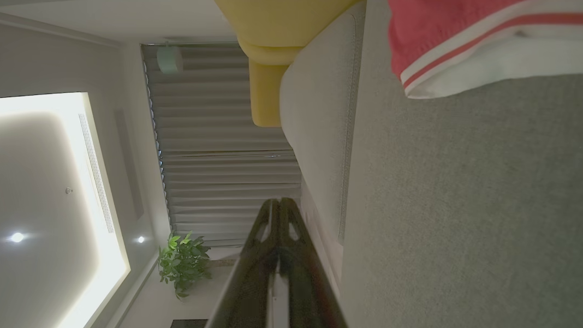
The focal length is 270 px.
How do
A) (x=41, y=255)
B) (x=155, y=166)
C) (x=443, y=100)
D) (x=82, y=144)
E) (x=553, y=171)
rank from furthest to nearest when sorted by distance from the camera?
(x=155, y=166), (x=82, y=144), (x=41, y=255), (x=443, y=100), (x=553, y=171)

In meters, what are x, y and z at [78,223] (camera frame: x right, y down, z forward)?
(-2.295, 0.636, 2.710)

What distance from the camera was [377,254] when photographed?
11.02 inches

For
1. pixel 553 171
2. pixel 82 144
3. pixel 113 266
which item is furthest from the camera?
pixel 113 266

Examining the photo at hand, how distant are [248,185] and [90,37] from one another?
8.097 ft

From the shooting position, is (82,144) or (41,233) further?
(82,144)

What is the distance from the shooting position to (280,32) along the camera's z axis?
1.06 meters

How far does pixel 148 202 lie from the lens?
12.545ft

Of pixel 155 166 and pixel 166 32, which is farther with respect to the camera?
pixel 155 166

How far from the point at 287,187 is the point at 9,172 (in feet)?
9.87

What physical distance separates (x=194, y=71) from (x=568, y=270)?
12.494 feet

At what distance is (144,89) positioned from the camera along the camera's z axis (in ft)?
11.21

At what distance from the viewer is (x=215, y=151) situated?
3.75 m

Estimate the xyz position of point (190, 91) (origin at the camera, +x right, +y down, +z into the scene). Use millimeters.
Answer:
(-1311, -941, 3514)

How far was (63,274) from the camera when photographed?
2.42 meters

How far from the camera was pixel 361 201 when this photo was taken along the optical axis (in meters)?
0.34

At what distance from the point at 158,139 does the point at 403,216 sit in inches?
155.23

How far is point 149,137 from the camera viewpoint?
11.749 ft

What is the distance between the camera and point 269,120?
289.5 cm

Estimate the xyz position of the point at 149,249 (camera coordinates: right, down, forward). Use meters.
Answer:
(-2.143, 1.280, 3.852)

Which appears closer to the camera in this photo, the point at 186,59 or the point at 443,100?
the point at 443,100

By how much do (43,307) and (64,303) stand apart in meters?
0.25

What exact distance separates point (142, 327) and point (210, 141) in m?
2.40
